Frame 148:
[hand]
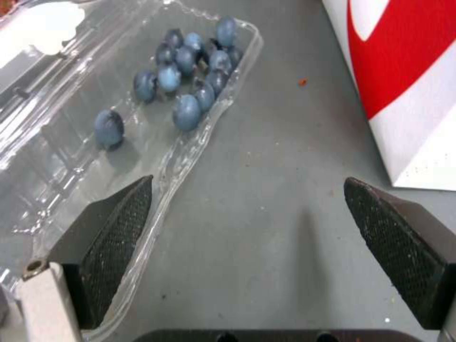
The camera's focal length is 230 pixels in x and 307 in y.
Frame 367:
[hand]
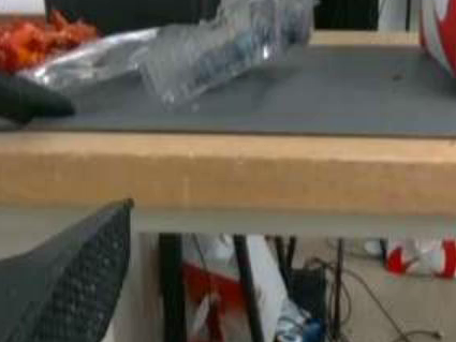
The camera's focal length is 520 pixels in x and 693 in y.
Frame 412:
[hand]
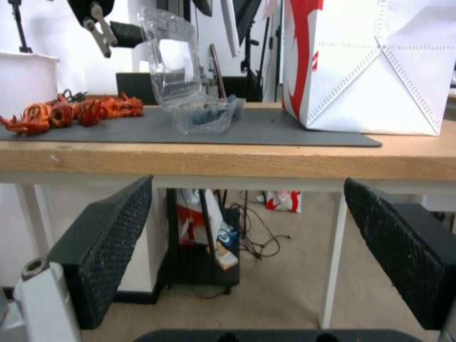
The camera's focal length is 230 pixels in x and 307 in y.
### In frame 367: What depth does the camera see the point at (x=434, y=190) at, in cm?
24.2 centimetres

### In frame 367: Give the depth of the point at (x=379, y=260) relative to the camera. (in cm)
192.5 centimetres

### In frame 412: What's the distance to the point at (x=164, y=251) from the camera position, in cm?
127.2 centimetres

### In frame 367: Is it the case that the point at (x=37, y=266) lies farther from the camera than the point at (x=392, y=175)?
No

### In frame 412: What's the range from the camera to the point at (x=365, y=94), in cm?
34.5 centimetres

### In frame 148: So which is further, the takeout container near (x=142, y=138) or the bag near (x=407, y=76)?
The takeout container

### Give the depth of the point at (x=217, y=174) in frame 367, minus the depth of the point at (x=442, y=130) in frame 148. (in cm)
14.1 centimetres

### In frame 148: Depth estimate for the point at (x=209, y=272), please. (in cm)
12.6 centimetres

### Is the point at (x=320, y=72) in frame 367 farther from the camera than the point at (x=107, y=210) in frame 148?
Yes

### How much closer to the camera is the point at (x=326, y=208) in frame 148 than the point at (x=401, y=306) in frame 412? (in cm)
98.6 centimetres

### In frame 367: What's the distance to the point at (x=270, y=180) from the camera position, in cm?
25.8 centimetres

